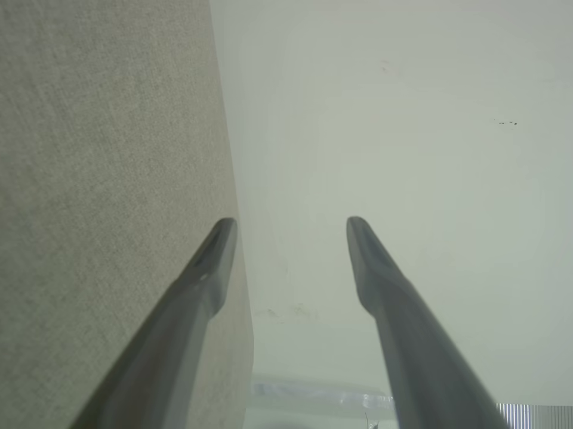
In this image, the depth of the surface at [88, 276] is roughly 6 in.
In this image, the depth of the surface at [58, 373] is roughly 6 in.
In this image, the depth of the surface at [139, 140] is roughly 8 in.
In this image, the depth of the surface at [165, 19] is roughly 8 in.
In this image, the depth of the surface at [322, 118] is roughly 22 in.
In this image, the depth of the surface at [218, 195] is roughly 13 in.
